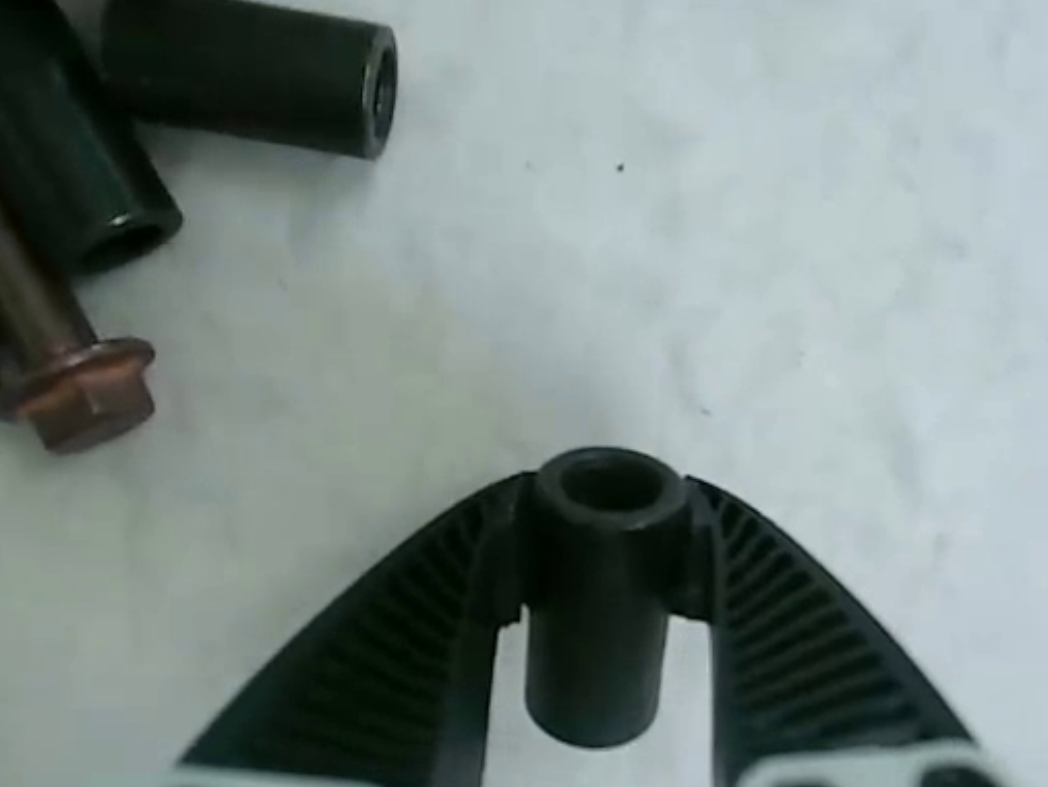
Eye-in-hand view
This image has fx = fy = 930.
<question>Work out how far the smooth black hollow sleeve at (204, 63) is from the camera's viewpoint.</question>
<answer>It's roughly 13.0 cm from the lens.</answer>
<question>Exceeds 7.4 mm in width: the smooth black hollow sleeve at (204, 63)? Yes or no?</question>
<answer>yes</answer>
